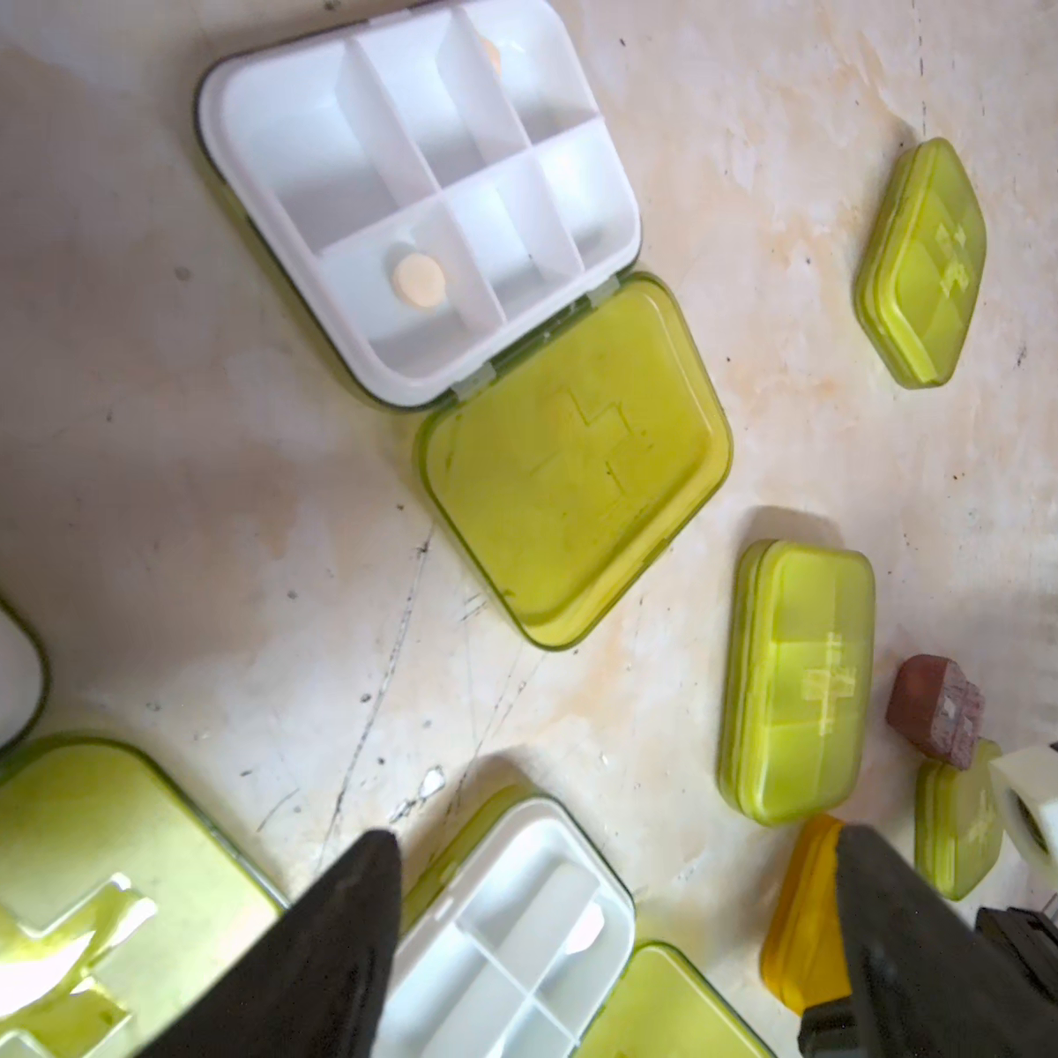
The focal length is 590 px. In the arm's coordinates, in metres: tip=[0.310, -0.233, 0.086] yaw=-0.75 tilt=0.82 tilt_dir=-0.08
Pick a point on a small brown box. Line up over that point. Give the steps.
Small brown box: pixel (937, 704)
Where the gripper would land: (427, 735)
Offset right in the image ≈ 0.243 m
Offset up in the image ≈ -0.033 m (measured in the arm's xy plane; from this camera angle, the point appears above the landing spot)
Image right, in the arm's axes = (cos(yaw), sin(yaw)) = (cos(-0.75), sin(-0.75)) = (0.732, -0.682)
Image up, in the arm's axes = (-sin(yaw), cos(yaw)) = (0.682, 0.732)
Move = offset right · image right + offset up · image up = 0.243 · (0.732, -0.682) + (-0.033) · (0.682, 0.732) = (0.155, -0.190) m
New position = tip + move = (0.310, -0.233) + (0.155, -0.190) = (0.465, -0.423) m
Length of the move = √(0.155² + (-0.190)²) = 0.245 m
Lined up to begin with (within 0.02 m)? 0.245 ≥ 0.02, so no
